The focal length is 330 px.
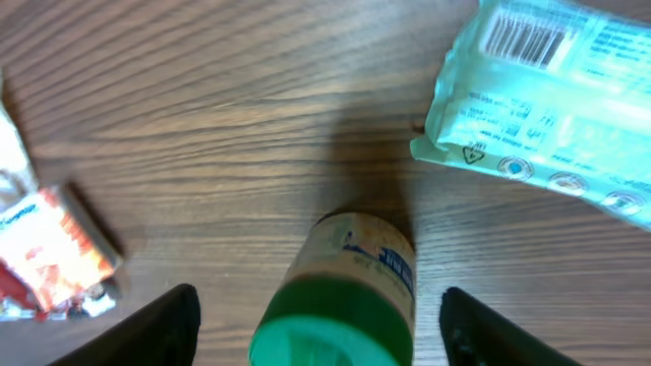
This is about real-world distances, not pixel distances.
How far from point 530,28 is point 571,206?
0.291 feet

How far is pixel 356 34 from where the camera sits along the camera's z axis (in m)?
0.153

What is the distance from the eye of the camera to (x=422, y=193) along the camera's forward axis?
0.175m

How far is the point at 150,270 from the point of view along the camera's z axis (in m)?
0.260

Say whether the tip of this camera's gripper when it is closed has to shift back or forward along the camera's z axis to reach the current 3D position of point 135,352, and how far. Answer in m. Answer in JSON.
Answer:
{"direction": "back", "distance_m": 0.030}

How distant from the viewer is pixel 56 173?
0.804 ft

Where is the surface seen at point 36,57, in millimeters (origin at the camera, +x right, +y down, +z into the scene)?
(-183, -79, 209)

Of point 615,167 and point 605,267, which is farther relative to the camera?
point 605,267

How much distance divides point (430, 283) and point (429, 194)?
5.8 cm

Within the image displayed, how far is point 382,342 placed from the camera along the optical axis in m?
0.116

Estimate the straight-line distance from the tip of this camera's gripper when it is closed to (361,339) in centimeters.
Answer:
3.1

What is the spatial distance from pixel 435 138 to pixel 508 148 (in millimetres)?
30

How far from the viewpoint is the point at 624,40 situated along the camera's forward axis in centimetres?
11.1

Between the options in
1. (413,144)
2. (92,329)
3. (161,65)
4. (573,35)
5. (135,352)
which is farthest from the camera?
(92,329)

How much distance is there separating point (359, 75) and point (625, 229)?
0.146 metres

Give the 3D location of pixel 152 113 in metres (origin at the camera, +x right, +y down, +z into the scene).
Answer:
(-0.105, -0.042, 0.201)

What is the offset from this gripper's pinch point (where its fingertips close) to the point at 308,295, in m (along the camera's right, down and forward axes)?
(-0.005, 0.009, 0.032)

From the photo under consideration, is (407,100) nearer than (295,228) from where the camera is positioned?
Yes

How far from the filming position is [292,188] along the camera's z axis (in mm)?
195

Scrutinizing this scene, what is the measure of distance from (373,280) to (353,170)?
0.064 metres

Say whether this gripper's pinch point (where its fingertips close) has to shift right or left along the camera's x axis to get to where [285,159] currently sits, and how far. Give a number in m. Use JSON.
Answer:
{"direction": "left", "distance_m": 0.021}

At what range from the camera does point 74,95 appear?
0.212 m

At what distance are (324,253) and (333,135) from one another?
63 mm

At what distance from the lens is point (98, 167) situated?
0.231 metres

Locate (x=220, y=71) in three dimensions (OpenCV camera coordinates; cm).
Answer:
(-5.6, -6.0, 17.9)

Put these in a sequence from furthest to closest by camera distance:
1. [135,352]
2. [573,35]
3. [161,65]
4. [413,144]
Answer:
1. [161,65]
2. [413,144]
3. [573,35]
4. [135,352]

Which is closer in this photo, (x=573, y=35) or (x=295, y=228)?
(x=573, y=35)
